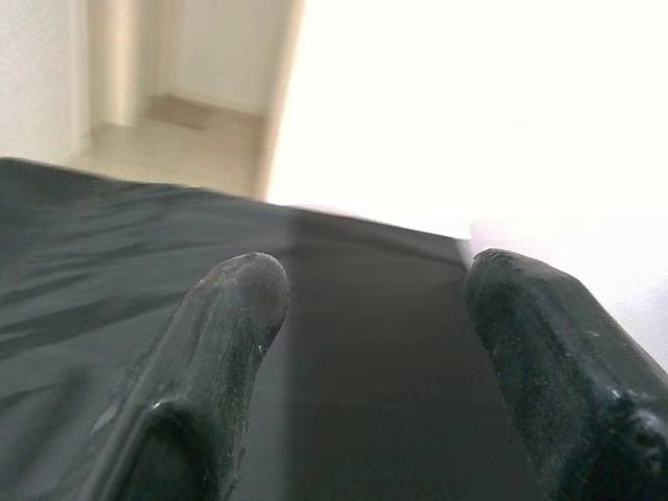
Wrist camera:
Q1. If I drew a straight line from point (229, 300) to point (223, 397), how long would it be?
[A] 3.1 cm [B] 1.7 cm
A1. B

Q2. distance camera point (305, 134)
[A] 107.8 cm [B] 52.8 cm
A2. B

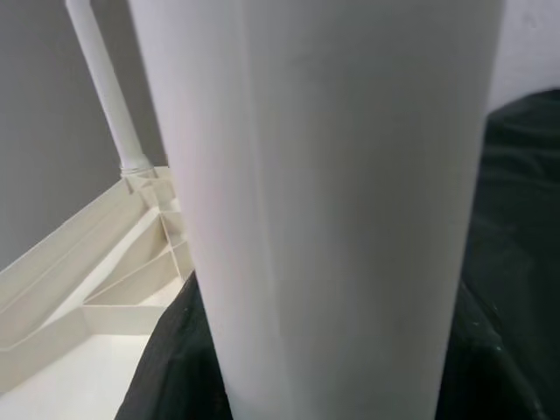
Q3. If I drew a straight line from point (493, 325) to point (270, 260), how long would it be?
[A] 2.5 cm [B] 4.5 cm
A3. B

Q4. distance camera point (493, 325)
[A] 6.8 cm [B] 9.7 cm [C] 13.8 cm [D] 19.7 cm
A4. A

